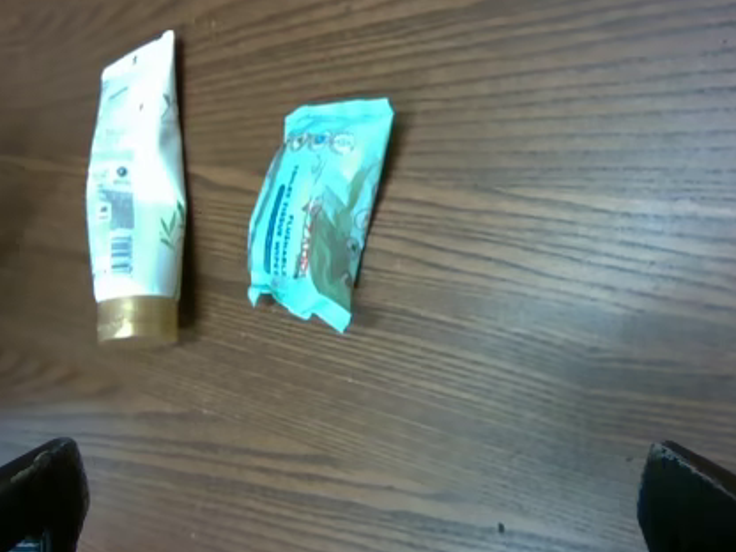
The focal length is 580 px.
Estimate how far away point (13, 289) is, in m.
0.477
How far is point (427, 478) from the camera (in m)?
0.309
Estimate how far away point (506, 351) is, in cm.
29.4
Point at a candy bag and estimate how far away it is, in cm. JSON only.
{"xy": [312, 216], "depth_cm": 29.7}
